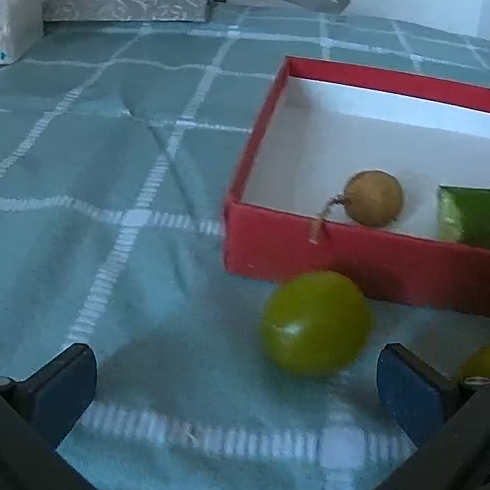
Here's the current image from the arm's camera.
Suppose you trimmed away the right half of the picture. Would most of the red-rimmed box lid remain? no
If a portrait-mode effect kept the foreground crisp and blurred the background, which of the red-rimmed box lid or the round green fruit at (315, 320) would end up blurrier? the red-rimmed box lid
Were both items moved onto the same ray from the camera without changing their distances, which would be the occluded one, the round green fruit at (315, 320) or the red-rimmed box lid? the red-rimmed box lid
